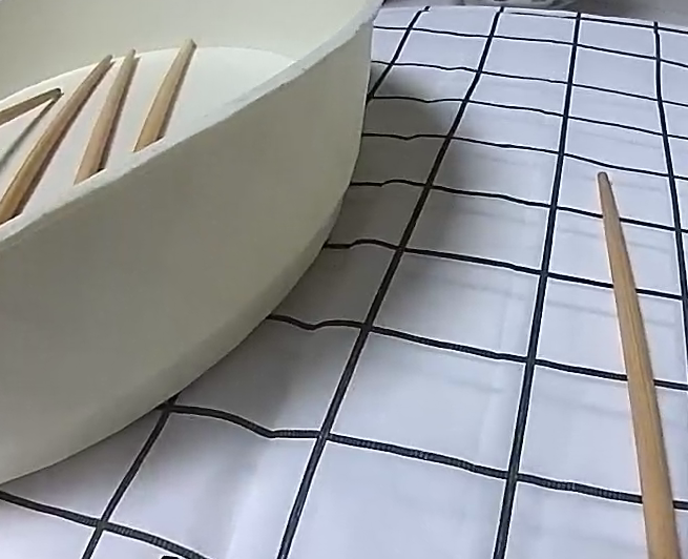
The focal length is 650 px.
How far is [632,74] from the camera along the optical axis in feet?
1.01

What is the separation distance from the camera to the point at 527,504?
0.449ft

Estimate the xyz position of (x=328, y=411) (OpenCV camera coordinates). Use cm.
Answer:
(-0.4, 3.3, 16.2)

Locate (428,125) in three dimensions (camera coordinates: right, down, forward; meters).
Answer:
(0.035, -0.068, 0.277)

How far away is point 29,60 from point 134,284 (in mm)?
266

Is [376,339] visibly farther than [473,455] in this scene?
Yes

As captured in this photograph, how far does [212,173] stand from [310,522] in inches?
3.09

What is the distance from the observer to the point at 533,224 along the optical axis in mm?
218

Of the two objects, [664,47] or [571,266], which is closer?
[571,266]

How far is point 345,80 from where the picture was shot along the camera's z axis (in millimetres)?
159

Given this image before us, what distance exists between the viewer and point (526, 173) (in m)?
0.24

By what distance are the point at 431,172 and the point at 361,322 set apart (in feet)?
0.28

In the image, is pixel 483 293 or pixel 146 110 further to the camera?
pixel 146 110

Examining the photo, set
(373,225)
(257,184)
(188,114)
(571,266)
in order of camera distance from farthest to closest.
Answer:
1. (188,114)
2. (373,225)
3. (571,266)
4. (257,184)

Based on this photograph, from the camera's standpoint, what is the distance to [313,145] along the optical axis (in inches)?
6.18

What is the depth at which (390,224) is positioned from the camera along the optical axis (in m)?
0.22

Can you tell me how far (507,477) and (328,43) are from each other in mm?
111

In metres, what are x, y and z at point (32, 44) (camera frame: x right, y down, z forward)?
(-0.178, -0.135, 0.315)

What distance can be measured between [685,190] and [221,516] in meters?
0.21

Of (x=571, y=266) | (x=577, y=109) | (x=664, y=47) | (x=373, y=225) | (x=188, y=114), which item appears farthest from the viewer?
(x=664, y=47)

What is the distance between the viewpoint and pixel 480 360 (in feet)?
0.56

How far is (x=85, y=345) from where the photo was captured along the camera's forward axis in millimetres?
128

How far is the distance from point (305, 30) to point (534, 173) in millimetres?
120
